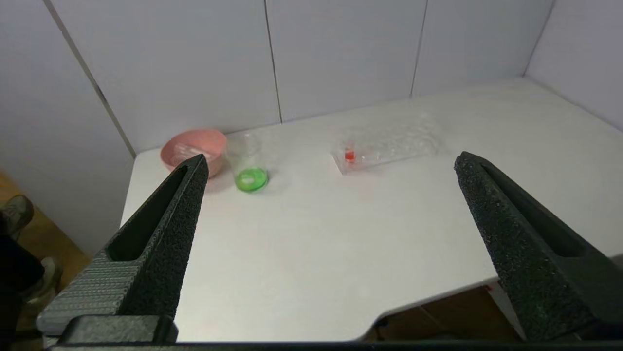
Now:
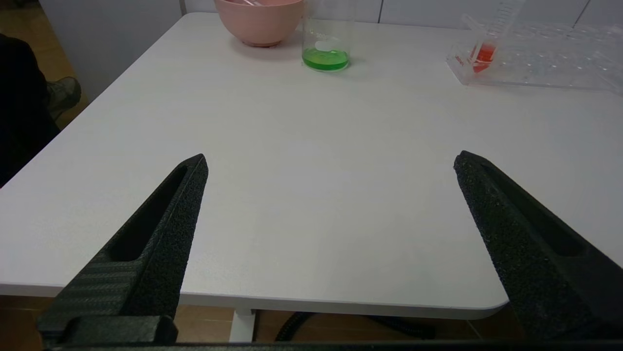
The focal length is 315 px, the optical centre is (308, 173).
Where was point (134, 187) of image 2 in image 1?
hidden
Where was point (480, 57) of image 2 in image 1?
[347, 158]
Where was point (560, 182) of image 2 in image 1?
[397, 241]
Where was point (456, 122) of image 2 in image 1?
[340, 212]
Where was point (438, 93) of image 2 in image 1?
[328, 189]
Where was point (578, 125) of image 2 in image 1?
[409, 190]
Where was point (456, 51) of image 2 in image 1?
[335, 145]
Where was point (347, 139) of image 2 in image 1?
[278, 249]
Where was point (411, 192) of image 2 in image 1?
[319, 276]
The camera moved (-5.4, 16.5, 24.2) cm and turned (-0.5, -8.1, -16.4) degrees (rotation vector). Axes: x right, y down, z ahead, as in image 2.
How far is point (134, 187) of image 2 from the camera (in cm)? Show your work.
In image 1: hidden, so can't triangulate
Depth by eye ≈ 28.6 cm
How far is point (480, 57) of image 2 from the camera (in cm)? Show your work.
In image 1: (347, 158)
Lens distortion: small
Without the rotation = (347, 158) rotated by (0.5, 8.1, 16.4) degrees = (396, 173)
Parallax in y = 173 - 57 = 116 px
Pixels from centre = 173 - 173 = 0 px
Depth = (focal length × move down - pixels from centre × move ahead) / parallax = (315 × 16.5 - 0 × 24.2) / 116 = (5197.5 - 0) / 116 = 5197.5 / 116 = 44.8 cm
